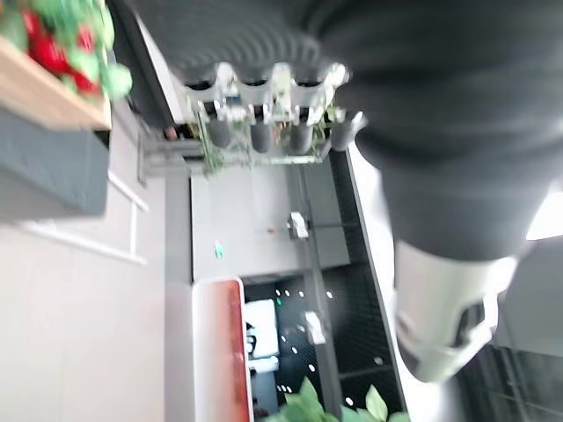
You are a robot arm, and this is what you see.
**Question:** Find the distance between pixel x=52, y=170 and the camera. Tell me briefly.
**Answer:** The camera sees pixel x=52, y=170 at a depth of 62.6 centimeters.

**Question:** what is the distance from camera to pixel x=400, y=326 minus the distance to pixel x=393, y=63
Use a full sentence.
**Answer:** The depth of pixel x=400, y=326 exceeds that of pixel x=393, y=63 by 5.8 centimeters.

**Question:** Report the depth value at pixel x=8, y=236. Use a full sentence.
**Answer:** As far as I can tell, pixel x=8, y=236 is 97.6 centimeters from the camera.

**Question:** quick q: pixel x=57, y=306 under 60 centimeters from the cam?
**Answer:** no

